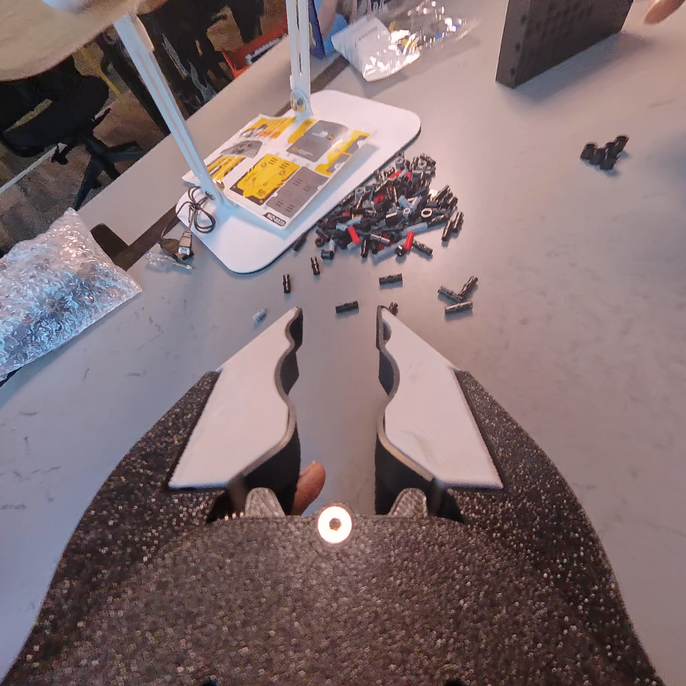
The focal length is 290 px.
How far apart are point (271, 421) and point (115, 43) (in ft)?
6.724

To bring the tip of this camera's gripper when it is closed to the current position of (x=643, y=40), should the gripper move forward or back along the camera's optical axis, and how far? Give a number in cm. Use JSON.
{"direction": "forward", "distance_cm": 8.5}

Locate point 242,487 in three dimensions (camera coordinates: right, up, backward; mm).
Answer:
(-22, -32, -63)

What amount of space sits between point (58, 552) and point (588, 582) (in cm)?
26.8

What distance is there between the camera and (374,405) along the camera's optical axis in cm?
16.8

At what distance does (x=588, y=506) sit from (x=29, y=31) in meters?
0.298

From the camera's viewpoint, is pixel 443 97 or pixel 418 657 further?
pixel 443 97

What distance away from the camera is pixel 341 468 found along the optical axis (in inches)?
6.19

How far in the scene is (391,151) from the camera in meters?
0.256

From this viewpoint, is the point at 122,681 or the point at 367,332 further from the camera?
the point at 367,332

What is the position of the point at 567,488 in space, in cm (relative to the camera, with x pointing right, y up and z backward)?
(4.9, -3.1, -6.2)

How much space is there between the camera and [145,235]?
1.007 ft

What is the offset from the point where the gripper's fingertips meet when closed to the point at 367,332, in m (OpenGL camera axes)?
(0.016, -0.007, -0.036)

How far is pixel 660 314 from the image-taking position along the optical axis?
14.9 centimetres

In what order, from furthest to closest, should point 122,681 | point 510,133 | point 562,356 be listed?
point 510,133, point 562,356, point 122,681

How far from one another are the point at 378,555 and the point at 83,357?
0.305 meters

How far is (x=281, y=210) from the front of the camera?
0.251 metres

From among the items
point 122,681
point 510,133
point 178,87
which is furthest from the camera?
point 178,87

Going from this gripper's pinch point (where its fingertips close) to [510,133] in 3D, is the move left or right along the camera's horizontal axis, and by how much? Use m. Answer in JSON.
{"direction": "right", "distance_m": 0.136}

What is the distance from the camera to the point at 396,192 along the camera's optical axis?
0.224m

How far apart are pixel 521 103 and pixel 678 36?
0.124 m

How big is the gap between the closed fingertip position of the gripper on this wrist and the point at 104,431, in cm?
19.8

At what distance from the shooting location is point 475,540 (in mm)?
50

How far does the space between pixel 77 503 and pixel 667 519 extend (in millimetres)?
316

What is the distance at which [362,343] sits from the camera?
18.6 cm

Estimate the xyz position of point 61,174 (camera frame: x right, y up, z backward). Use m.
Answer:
(-2.199, 1.321, -2.252)
